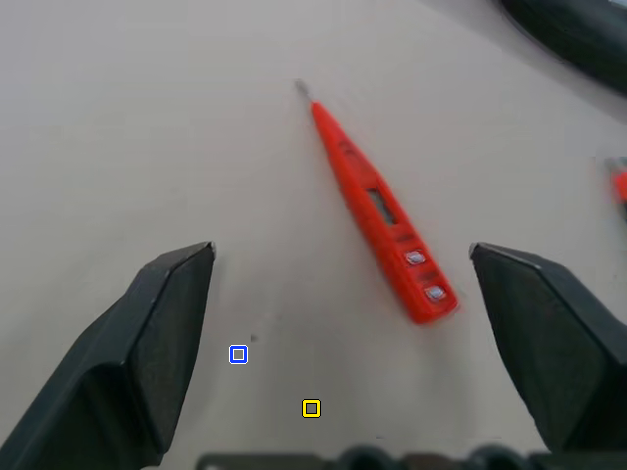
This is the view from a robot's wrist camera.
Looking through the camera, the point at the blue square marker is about 108 mm away.
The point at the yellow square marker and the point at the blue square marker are 25 mm apart.
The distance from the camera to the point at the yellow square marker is 107 mm.
